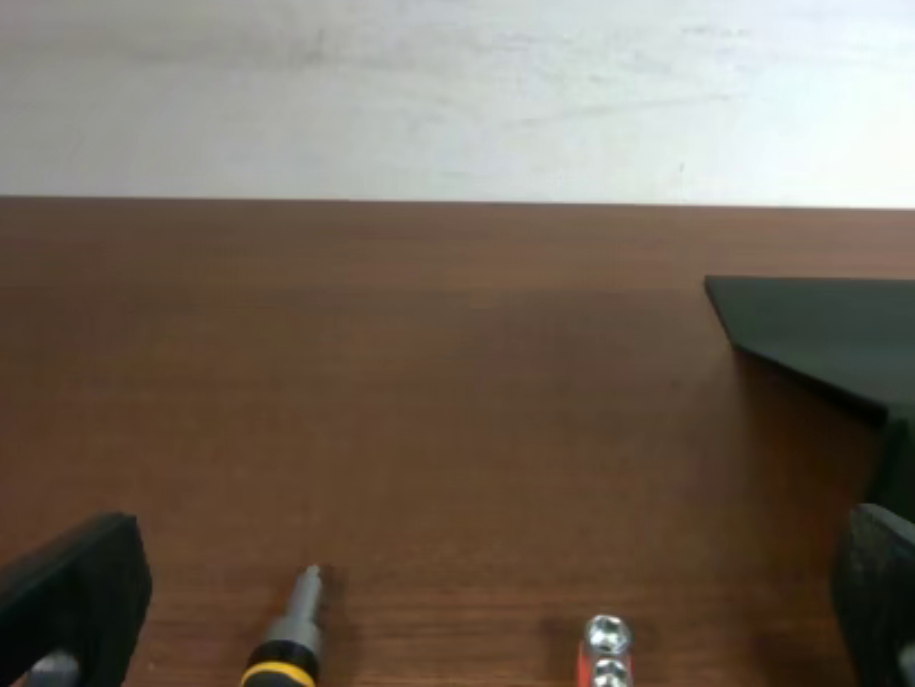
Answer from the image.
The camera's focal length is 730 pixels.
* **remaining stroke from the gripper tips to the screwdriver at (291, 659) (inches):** 3.6
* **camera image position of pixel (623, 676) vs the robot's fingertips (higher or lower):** lower
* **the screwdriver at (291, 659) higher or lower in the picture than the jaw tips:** lower
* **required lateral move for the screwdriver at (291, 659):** left
